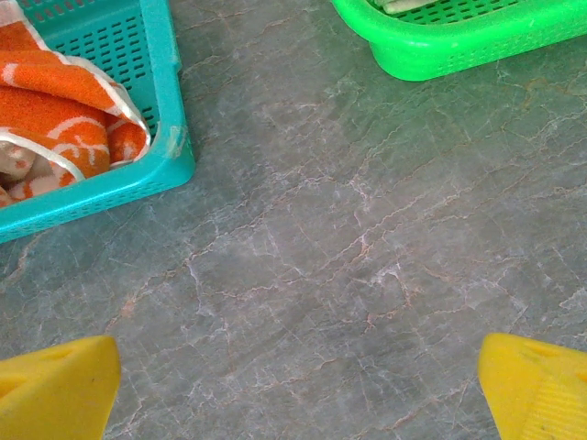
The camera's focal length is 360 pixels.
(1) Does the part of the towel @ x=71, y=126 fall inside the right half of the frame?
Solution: no
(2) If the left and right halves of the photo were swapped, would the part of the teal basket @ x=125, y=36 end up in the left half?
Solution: no
